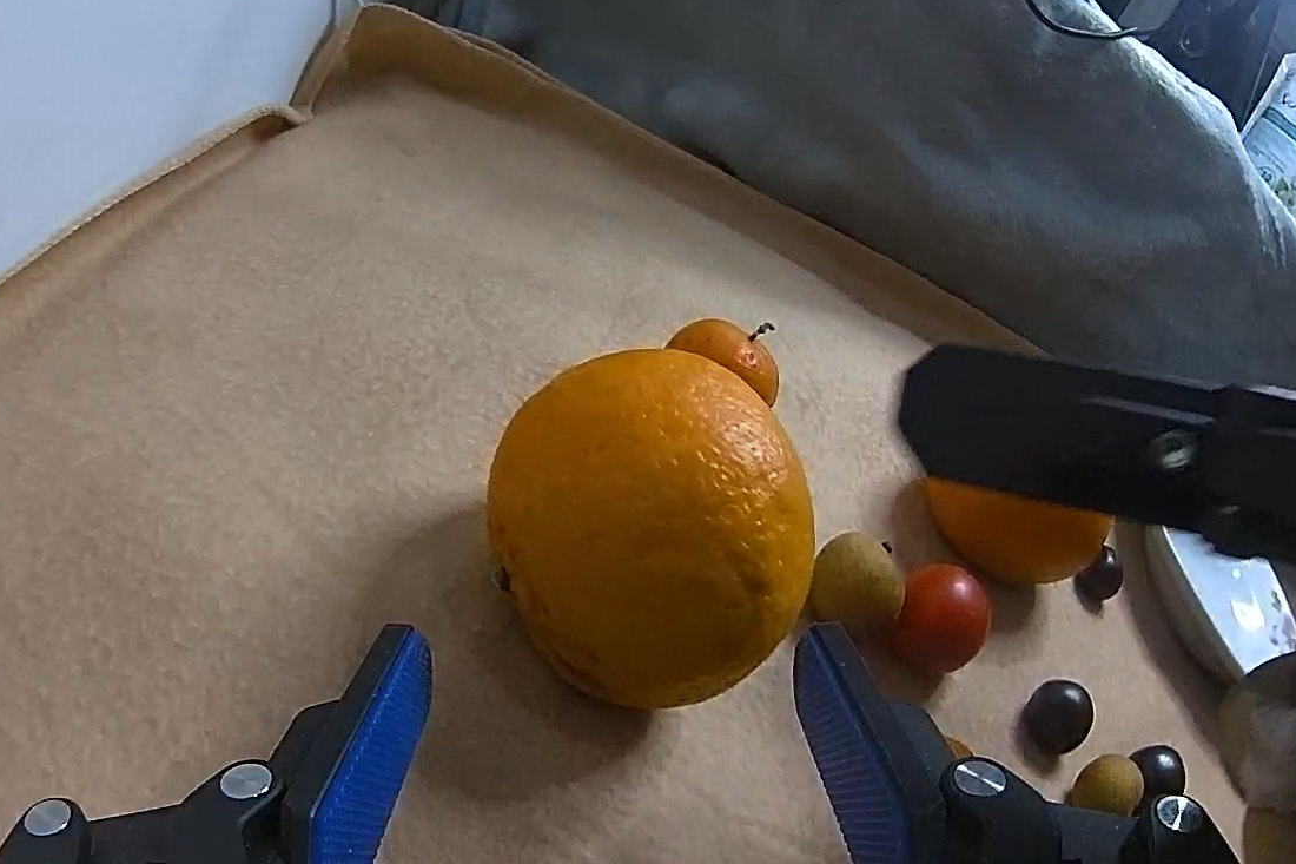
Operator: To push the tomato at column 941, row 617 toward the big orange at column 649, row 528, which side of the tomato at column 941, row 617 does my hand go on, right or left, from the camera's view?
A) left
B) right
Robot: B)
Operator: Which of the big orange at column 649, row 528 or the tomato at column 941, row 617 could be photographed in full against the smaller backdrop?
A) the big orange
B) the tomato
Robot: B)
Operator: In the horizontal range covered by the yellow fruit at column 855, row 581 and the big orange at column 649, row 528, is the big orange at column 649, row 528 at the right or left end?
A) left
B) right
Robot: A)
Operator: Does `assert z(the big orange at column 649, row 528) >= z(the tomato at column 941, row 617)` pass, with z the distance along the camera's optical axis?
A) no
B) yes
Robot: A)
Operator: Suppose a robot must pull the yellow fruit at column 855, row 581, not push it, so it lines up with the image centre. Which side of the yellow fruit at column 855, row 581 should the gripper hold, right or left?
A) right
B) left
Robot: B)
